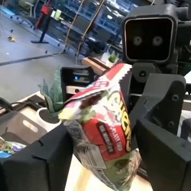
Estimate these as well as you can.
- Could you estimate how far the bar near <106, 127> is from the camera?
(1) 8.2 cm (2) 16.0 cm
- 1
